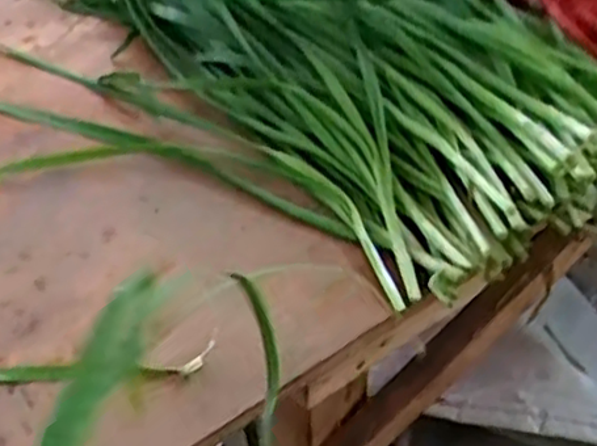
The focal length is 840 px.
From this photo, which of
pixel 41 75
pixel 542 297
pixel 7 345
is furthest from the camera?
pixel 41 75

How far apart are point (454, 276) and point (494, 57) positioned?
0.132 meters

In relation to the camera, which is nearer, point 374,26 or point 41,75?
point 374,26

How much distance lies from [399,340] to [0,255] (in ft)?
0.729

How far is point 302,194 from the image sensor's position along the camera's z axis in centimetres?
48.8

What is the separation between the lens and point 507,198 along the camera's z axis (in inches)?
16.06

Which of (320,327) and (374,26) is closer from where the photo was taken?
(320,327)

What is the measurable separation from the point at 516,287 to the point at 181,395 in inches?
8.25

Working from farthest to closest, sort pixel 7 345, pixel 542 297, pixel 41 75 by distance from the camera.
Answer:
pixel 41 75 > pixel 542 297 > pixel 7 345

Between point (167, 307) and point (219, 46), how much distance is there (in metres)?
0.210

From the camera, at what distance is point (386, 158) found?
46.4 centimetres

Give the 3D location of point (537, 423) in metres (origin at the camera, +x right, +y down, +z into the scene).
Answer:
(0.151, 0.126, 0.527)

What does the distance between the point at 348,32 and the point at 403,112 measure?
0.239ft

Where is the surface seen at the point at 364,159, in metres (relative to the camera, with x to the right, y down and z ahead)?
(0.037, -0.036, 0.474)

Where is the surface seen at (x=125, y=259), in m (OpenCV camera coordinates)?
(-0.095, 0.020, 0.464)

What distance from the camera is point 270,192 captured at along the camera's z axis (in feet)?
1.625

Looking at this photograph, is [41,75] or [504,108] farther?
[41,75]

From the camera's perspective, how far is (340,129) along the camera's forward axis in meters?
0.489

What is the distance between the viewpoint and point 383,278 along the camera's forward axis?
0.442 meters

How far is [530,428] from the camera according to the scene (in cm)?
52.9

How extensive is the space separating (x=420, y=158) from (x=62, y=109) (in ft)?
0.821

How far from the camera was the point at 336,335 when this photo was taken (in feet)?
1.425

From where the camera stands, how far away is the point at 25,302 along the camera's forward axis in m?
0.443
